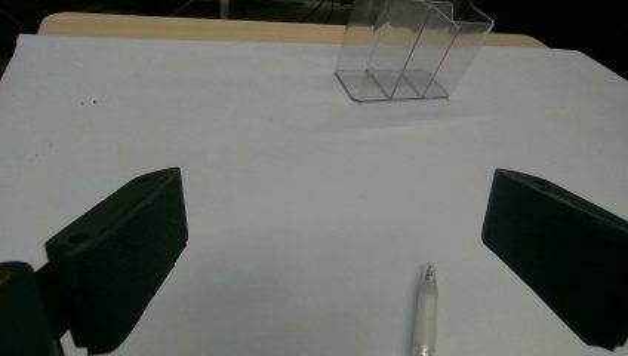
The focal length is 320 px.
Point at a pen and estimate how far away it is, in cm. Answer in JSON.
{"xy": [424, 337], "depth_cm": 18.1}
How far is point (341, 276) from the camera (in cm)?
19.7
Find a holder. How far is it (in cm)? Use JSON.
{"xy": [412, 40], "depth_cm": 28.8}
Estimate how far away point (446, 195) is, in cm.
26.3
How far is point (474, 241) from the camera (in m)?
0.237
